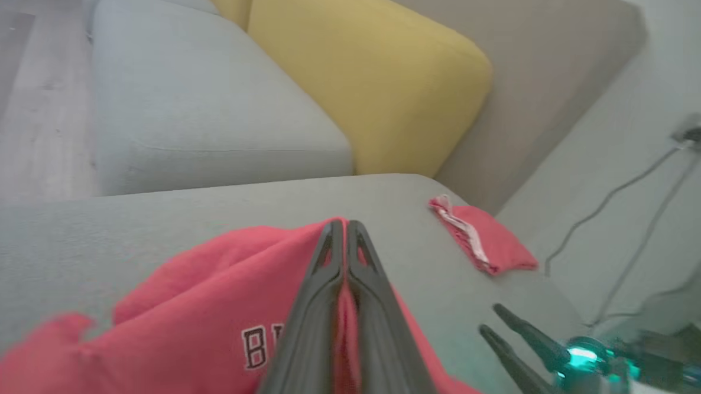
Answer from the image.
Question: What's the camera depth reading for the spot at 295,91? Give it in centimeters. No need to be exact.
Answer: around 92 cm

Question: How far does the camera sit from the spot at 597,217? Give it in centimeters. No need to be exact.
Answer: around 80 cm

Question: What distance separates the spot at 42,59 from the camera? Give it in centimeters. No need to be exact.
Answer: around 117 cm

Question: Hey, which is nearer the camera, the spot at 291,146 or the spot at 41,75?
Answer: the spot at 291,146

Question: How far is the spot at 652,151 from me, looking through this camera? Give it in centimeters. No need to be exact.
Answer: around 70 cm

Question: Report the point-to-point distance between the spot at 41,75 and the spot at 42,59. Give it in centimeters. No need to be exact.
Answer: around 18 cm

